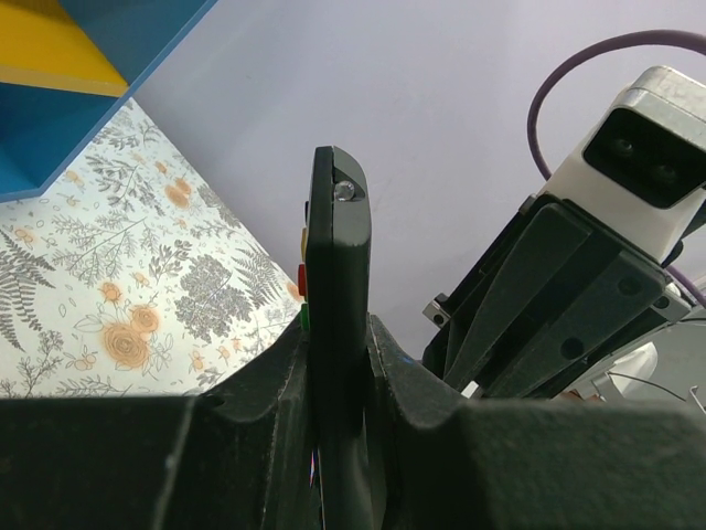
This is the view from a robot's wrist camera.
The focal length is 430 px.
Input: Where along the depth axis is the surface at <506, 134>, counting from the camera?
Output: 26.8 inches from the camera.
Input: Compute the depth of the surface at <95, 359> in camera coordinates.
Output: The depth is 13.3 inches.
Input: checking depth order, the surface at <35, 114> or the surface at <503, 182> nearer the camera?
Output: The surface at <35, 114> is closer to the camera.
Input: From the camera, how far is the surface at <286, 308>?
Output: It's roughly 25.9 inches from the lens.
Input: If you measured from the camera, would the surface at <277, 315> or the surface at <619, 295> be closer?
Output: The surface at <619, 295>.
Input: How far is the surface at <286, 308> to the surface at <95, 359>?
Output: Roughly 13.3 inches in a straight line.
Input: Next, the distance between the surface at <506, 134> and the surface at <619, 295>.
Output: 22.7 inches or so.
